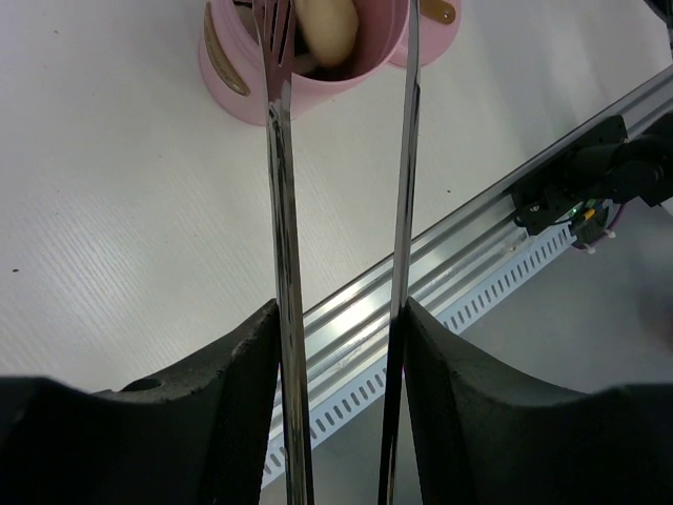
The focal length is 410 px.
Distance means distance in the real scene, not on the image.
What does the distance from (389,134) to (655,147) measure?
0.819 feet

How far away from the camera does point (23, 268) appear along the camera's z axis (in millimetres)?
306

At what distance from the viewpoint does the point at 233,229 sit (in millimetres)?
364

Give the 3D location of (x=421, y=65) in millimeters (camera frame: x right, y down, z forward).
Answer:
(77, -185, 402)

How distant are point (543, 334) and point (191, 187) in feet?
1.51

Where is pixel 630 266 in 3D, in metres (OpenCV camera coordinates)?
(0.416, 0.018, 0.588)

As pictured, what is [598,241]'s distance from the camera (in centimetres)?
54.2

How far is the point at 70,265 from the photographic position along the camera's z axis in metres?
0.32

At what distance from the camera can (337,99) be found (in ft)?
1.26

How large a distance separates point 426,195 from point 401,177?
3.7 cm

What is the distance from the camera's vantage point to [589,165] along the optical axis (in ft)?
1.49

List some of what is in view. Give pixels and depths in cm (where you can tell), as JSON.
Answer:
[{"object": "pink lunch box", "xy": [260, 102]}, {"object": "pink lid", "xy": [433, 40], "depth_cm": 39.1}, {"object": "metal rail", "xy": [463, 221], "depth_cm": 45.9}]

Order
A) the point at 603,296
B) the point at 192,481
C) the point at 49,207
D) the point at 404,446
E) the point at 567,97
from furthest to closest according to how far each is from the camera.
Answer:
1. the point at 603,296
2. the point at 567,97
3. the point at 404,446
4. the point at 49,207
5. the point at 192,481

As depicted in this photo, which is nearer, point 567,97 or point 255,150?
point 255,150

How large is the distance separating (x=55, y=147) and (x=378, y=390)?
368 millimetres

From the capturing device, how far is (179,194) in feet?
1.12

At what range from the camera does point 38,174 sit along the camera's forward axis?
302 millimetres

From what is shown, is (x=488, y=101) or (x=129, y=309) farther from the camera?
(x=488, y=101)
